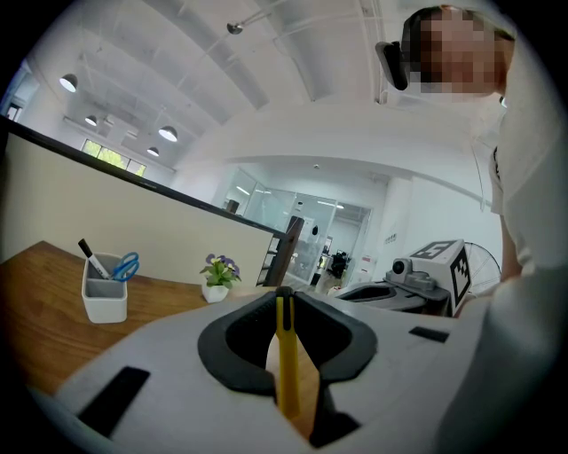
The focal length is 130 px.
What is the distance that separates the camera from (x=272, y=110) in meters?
2.453

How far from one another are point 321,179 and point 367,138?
2265 mm

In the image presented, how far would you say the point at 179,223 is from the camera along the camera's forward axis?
1.545 feet

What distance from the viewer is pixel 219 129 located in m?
3.327

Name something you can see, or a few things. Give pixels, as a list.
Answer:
- utility knife [287,368]

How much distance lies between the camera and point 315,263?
3.453 m

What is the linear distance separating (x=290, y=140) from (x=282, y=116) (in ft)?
2.709

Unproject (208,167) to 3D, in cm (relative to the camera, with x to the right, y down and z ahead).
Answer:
(-223.0, -169.3, 333.1)

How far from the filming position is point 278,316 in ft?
0.312

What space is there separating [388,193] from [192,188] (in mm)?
5360

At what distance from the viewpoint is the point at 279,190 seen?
4.230m

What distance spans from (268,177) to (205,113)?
9.337 ft

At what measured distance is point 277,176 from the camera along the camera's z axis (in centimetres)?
430.2

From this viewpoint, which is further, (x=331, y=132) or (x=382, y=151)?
(x=331, y=132)

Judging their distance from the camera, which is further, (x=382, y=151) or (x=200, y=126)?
(x=200, y=126)

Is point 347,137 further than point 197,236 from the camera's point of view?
Yes

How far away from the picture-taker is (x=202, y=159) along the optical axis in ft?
10.925

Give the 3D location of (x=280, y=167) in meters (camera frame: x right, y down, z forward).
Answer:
(-0.171, -1.887, 4.054)
